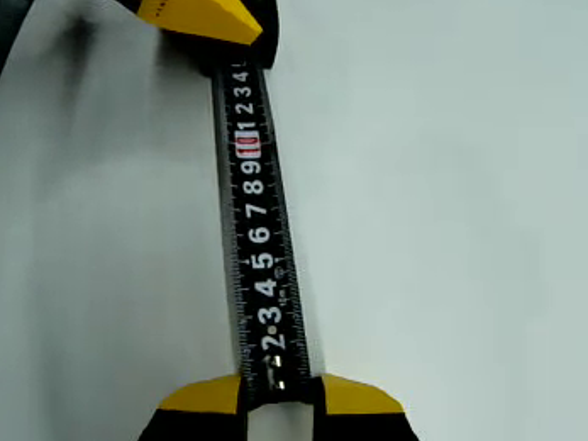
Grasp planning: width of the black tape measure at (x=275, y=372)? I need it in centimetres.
~2.1 centimetres.

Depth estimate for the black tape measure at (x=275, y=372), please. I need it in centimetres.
~10.4 centimetres.

